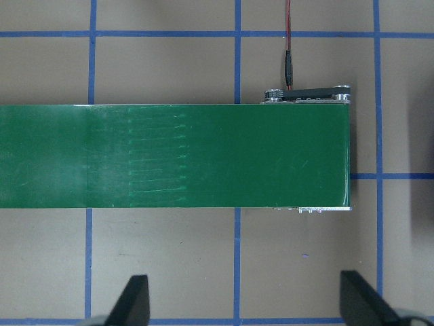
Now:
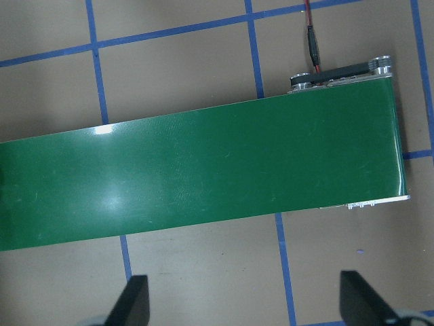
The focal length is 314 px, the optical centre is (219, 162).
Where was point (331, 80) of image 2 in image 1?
[299, 98]
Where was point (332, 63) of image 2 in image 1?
[302, 85]
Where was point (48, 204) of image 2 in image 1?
[23, 170]
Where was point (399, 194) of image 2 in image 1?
[343, 205]
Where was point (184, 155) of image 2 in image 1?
[160, 143]
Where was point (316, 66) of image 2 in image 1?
[289, 85]
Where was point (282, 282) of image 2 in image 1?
[232, 275]
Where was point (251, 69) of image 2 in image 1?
[232, 79]
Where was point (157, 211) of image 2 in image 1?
[127, 191]
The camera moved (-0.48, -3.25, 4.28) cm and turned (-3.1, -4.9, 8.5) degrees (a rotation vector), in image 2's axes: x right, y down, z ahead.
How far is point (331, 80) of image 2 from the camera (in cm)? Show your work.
In image 1: (299, 98)
Lens distortion: small
Without the rotation = (299, 98) rotated by (3.1, 4.9, -8.5) degrees = (317, 65)
Parallax in y = 65 - 80 = -15 px
Pixels from centre = 65 - 162 = -97 px
Depth = (focal length × move down - pixels from centre × move ahead) / parallax = (314 × (-3.25) - (-97) × 4.28) / (-15) = (-1020.5 - (-415.16)) / (-15) = -605.34 / (-15) = 40.4 cm
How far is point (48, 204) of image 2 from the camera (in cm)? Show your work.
In image 1: (23, 170)
Lens distortion: small
Without the rotation = (23, 170) rotated by (3.1, 4.9, -8.5) degrees = (61, 179)
Parallax in y = 179 - 204 = -25 px
Pixels from centre = 179 - 162 = 17 px
Depth = (focal length × move down - pixels from centre × move ahead) / parallax = (314 × (-3.25) - 17 × 4.28) / (-25) = (-1020.5 - 72.76) / (-25) = -1093.26 / (-25) = 43.7 cm
